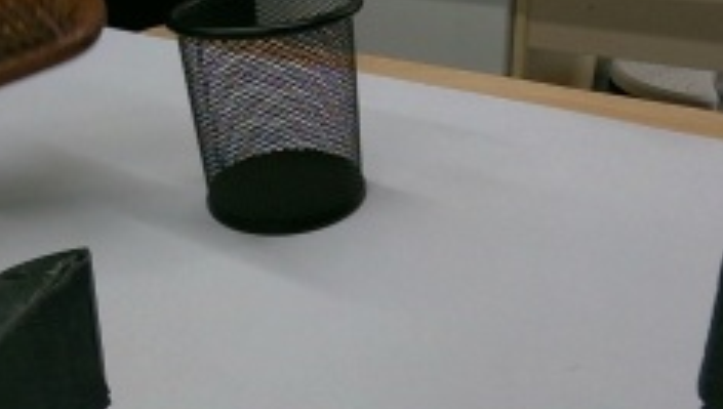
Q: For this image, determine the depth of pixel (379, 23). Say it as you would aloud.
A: one hundred sixty-six centimetres
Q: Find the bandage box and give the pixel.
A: not in this picture
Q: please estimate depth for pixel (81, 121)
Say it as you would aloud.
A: forty-six centimetres
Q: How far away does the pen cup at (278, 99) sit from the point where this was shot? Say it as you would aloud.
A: twenty-nine centimetres
